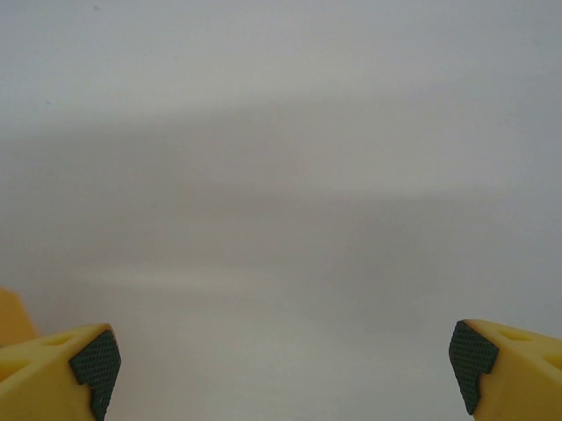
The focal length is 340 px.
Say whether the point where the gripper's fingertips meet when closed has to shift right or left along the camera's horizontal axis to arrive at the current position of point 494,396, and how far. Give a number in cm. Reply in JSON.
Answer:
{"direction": "right", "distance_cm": 4.7}

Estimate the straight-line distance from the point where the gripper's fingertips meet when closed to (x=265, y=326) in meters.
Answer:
0.122

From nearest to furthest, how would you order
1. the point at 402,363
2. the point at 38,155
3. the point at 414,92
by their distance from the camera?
the point at 402,363, the point at 414,92, the point at 38,155

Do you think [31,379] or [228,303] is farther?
[228,303]

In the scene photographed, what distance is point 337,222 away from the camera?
23.1 cm

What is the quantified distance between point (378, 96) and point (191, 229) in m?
0.178

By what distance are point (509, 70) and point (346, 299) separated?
0.713 feet

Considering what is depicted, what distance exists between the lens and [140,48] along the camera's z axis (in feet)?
1.163

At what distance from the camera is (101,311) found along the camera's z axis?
0.233 meters

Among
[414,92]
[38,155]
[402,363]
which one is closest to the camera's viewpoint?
[402,363]

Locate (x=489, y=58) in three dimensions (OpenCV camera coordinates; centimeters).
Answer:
(16.4, -12.0, 26.9)

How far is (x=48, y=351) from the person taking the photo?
7.4cm

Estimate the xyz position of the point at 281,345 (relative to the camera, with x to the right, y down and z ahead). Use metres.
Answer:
(-0.001, 0.080, 0.203)

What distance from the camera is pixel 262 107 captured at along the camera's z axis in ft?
0.947

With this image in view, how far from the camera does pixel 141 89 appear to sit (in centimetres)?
32.6

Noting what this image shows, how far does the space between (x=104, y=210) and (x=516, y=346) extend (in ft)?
0.908

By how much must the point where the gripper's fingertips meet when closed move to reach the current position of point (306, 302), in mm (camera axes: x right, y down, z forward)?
(14, 21, 118)

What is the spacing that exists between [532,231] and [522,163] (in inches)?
1.94

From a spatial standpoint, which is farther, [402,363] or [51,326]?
[51,326]

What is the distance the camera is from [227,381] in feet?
0.655

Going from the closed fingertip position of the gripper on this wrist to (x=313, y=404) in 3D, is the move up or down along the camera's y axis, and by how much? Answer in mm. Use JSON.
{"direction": "down", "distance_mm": 71}

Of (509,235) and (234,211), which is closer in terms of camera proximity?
(509,235)

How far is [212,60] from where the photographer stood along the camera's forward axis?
326 mm

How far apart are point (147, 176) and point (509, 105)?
281mm

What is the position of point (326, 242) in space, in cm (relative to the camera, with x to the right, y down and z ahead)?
(2.8, 2.2, 22.6)

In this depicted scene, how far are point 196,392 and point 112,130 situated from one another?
0.767 feet

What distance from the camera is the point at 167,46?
1.142 ft
